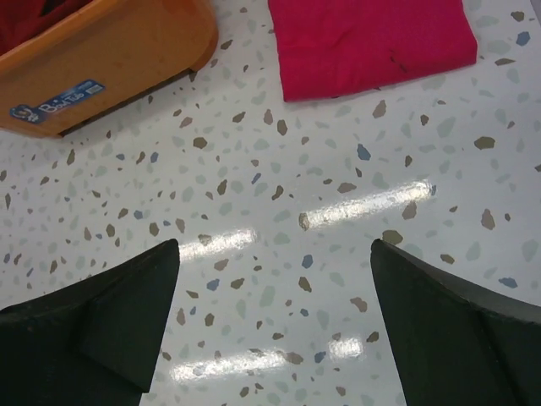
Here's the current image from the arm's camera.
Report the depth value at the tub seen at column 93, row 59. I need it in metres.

0.357

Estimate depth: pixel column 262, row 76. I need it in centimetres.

42.2

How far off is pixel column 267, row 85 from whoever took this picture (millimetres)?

419

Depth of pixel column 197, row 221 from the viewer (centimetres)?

42.3

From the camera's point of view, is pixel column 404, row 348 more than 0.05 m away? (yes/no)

yes

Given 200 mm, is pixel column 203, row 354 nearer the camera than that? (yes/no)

no

